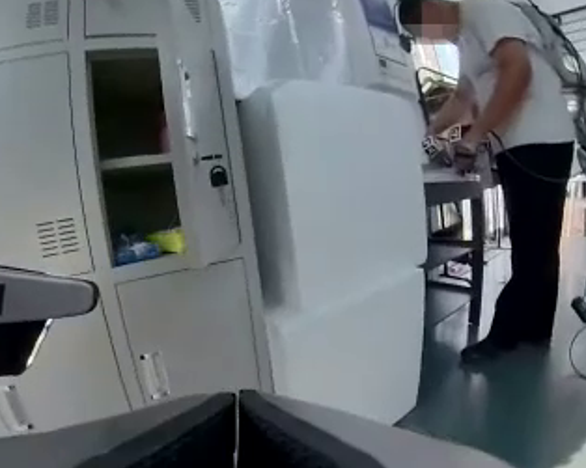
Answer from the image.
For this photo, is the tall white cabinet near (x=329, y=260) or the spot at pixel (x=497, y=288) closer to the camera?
The tall white cabinet near (x=329, y=260).
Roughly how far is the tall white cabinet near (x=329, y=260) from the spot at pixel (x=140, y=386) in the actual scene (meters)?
0.473 meters.
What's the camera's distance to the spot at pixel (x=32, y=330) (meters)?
0.136 meters.
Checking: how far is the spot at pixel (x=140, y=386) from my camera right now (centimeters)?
44.9 centimeters.
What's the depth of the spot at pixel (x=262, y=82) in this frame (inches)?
26.1 inches.
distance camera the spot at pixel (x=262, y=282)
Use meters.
0.663 meters.
